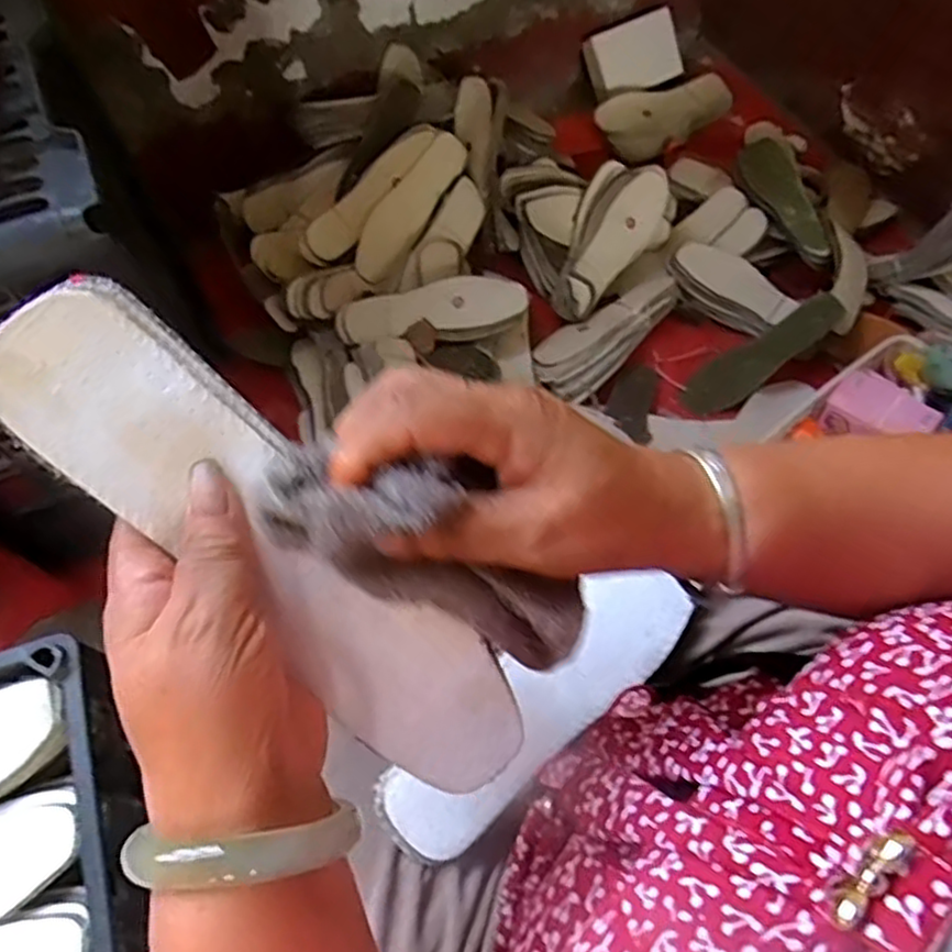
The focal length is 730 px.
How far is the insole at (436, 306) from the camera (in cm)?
94.6
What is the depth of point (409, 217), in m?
0.992
